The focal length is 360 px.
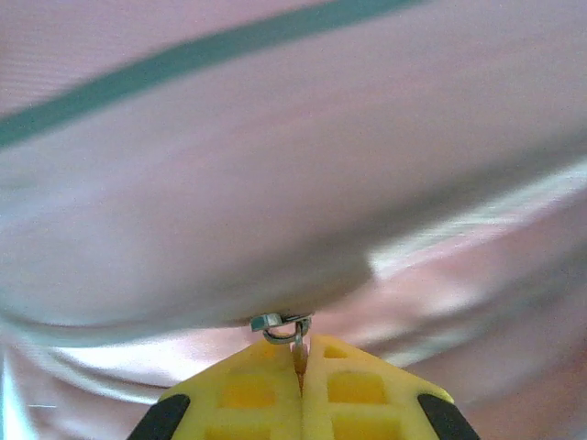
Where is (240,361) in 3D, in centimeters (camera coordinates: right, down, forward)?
(-1.1, 2.9, 7.7)

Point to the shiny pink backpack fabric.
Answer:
(275, 183)

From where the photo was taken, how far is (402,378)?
0.069 meters

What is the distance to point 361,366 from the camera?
73 mm

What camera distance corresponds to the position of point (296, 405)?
0.204 ft

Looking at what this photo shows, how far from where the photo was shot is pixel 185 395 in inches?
2.54

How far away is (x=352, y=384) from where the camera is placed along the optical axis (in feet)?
0.233

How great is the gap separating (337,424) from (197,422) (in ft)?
0.073

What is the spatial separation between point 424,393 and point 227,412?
3.4cm

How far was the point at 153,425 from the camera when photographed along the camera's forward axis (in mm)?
56

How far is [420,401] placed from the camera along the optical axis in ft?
0.199

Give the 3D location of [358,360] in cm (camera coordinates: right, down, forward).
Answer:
(1.4, 2.9, 7.6)

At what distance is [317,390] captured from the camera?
65 millimetres
